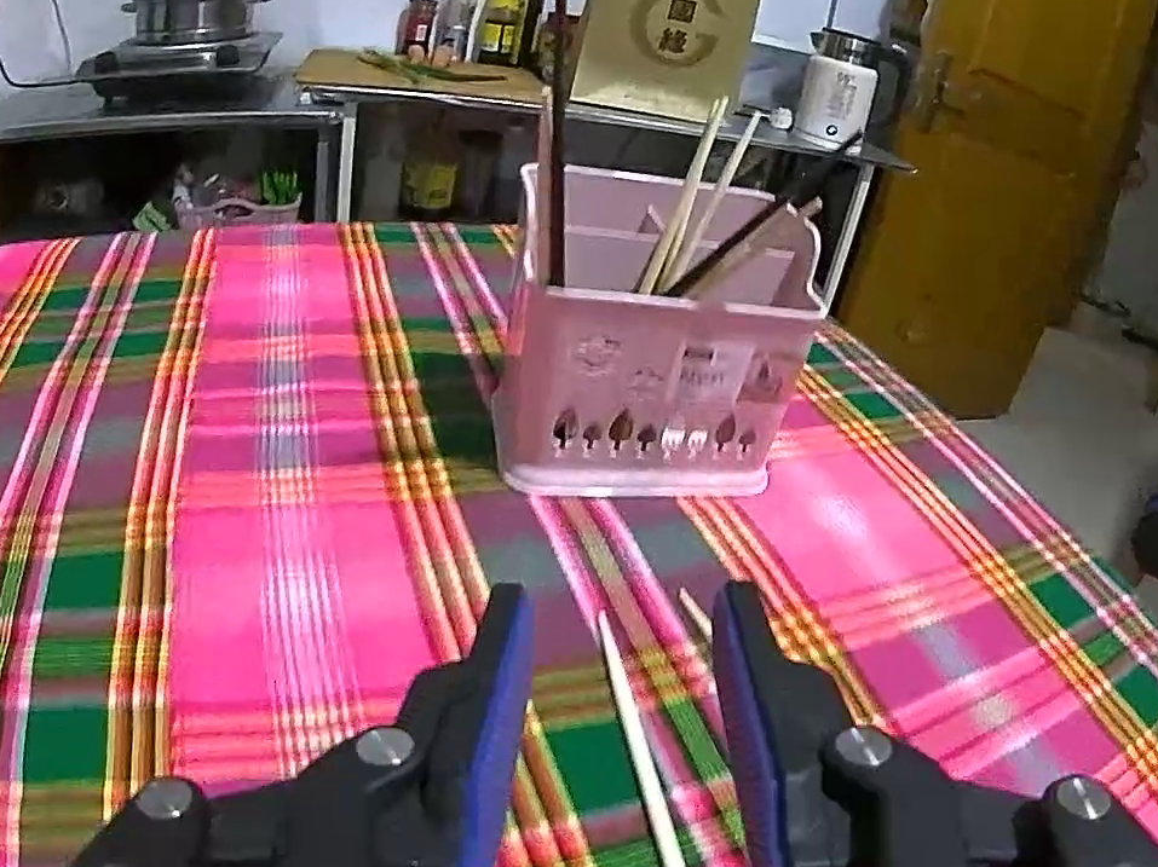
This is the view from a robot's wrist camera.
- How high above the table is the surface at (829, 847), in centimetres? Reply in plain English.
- Relative to the table, the height of the surface at (829, 847) is 16.5 cm.
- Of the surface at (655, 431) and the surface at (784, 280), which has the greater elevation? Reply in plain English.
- Of the surface at (655, 431) and the surface at (784, 280), the surface at (784, 280) is higher.
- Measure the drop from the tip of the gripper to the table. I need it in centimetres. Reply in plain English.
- To bring its tips level with the table, the hand must descend 13.7 cm.
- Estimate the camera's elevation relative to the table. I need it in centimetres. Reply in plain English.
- The camera is 23.5 cm above the table.
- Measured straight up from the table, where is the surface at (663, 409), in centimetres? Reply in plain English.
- The surface at (663, 409) is 4.9 cm above the table.
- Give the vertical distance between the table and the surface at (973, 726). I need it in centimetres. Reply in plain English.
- Measured up from the table, the surface at (973, 726) is at 0.0 cm.
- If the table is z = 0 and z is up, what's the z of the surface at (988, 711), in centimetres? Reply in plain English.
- Measured up from the table, the surface at (988, 711) is at 0.0 cm.
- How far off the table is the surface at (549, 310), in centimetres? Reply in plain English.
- Measured up from the table, the surface at (549, 310) is at 9.7 cm.
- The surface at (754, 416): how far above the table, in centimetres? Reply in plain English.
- Relative to the table, the height of the surface at (754, 416) is 4.7 cm.
